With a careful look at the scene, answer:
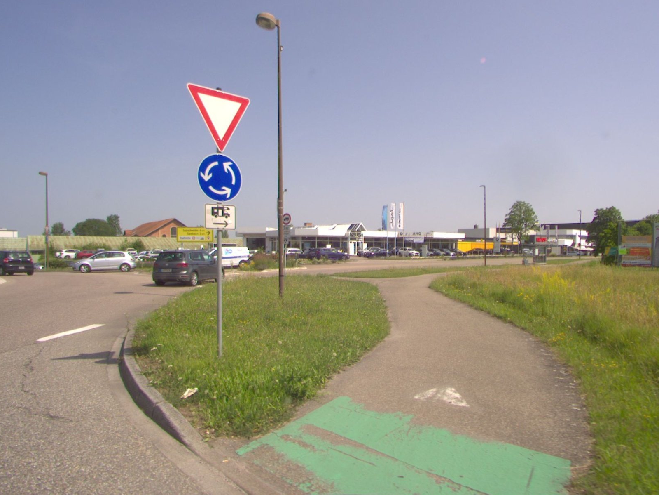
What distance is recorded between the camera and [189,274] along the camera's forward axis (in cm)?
1750

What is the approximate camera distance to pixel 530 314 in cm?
876

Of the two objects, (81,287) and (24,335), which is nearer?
(24,335)

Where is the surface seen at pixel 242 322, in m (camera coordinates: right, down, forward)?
(-1.62, 1.35, 7.65)

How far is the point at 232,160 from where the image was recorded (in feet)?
17.3

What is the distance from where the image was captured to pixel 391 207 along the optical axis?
60029 mm

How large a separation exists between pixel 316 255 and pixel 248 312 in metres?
43.3

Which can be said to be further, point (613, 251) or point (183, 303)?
point (613, 251)

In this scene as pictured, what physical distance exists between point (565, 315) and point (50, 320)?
1085cm

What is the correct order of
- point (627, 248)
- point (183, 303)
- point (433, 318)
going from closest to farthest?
point (433, 318) < point (183, 303) < point (627, 248)

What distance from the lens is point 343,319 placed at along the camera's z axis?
28.4ft

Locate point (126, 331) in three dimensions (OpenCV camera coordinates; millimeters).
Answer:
(-3768, 1507, 7685)

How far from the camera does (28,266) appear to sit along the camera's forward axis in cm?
2554

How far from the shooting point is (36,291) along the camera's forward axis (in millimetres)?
13632

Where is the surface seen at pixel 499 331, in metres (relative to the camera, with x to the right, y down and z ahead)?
(3.35, 1.60, 7.79)

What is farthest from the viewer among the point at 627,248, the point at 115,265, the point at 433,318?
the point at 627,248

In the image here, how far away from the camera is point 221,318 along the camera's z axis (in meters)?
7.56

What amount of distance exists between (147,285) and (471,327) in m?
13.9

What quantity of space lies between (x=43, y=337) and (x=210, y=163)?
4.73 m

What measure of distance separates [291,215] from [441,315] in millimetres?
15442

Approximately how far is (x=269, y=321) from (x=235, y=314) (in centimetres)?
66

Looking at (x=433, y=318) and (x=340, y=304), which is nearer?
(x=433, y=318)

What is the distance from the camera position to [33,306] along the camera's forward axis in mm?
10307
